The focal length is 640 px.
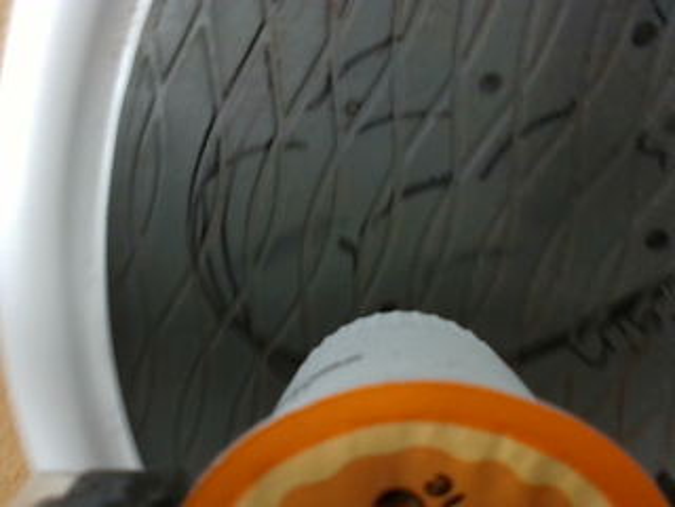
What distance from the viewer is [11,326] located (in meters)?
0.109

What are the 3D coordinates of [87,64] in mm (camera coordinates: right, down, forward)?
(-40, -28, 99)

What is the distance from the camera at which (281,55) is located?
0.101 m

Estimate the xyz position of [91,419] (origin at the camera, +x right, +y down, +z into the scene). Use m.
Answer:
(-0.048, 0.031, 0.120)

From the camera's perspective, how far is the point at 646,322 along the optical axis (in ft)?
0.372

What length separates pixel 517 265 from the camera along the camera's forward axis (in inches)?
4.37

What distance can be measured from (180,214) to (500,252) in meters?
0.055

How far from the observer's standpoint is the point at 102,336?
119 millimetres

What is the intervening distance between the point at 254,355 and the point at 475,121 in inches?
2.27

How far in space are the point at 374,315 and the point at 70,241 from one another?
0.175 feet

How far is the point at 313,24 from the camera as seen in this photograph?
0.099 metres

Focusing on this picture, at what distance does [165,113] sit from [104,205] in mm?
20

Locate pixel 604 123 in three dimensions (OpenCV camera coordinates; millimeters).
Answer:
(40, -20, 102)

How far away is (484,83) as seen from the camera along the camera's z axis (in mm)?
101

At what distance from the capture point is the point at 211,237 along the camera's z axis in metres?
0.112

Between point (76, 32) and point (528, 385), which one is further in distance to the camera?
point (528, 385)

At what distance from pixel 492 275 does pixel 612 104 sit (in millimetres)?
33

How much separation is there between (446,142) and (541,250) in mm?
25

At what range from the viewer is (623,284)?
11.1 centimetres
